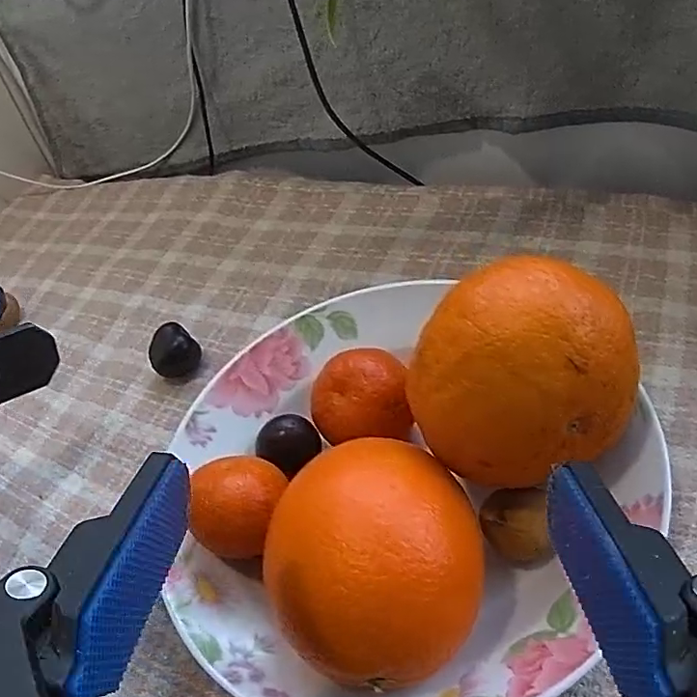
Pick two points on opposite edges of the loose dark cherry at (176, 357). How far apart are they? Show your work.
True size ≈ 2.9 cm
Edge pixels: (153, 334), (194, 375)
Size in the image = sqrt((194 - 153)^2 + (375 - 334)^2) = 58 px
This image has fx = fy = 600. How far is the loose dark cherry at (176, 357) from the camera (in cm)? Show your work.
Distance from the camera = focal length * true size / size in the image = 600 * 2.9 / 58 = 30.0 cm
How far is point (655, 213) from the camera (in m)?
0.298
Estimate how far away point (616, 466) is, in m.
0.182
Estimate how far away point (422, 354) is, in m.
0.169
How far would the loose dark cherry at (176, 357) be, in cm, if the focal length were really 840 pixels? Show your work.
Distance from the camera = focal length * true size / size in the image = 840 * 2.9 / 58 = 42.0 cm
